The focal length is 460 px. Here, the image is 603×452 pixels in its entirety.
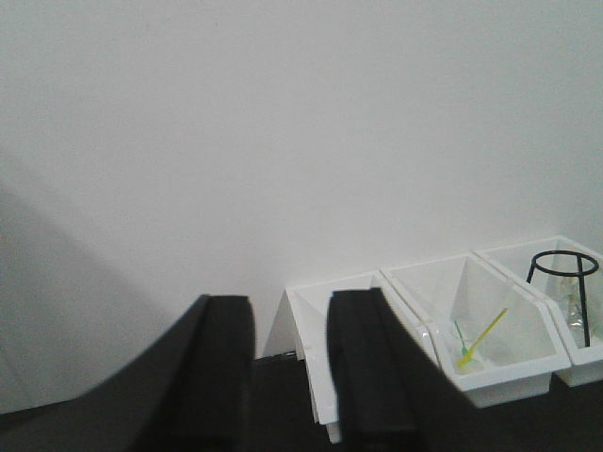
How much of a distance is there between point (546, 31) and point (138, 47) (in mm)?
588

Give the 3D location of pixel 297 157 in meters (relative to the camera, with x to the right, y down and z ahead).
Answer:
(0.009, -0.073, 0.685)

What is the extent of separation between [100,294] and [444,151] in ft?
1.859

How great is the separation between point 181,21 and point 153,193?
0.239 meters

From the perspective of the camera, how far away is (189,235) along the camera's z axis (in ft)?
2.272

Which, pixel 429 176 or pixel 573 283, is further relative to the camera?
pixel 429 176

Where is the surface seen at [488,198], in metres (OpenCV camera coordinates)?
(0.319, -0.014, 0.750)

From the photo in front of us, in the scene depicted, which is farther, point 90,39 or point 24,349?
point 24,349

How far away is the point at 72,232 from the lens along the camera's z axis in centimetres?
66.5

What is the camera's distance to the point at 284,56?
644mm

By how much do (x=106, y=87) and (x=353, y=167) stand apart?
1.199ft

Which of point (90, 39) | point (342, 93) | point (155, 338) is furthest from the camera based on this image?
point (155, 338)

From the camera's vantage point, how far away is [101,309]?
702 mm

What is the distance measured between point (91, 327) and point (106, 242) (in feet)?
0.455

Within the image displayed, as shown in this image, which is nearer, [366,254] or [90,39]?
[90,39]

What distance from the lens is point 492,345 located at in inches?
26.64

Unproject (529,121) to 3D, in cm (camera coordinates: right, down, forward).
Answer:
(37.1, -13.3, 72.5)

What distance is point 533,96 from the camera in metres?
0.715

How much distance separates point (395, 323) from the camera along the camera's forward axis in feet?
0.328

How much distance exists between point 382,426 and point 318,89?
2.059ft

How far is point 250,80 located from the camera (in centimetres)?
64.6

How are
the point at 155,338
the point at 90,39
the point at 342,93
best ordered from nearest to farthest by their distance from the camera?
the point at 90,39 < the point at 342,93 < the point at 155,338

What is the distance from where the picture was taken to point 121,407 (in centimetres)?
6.9
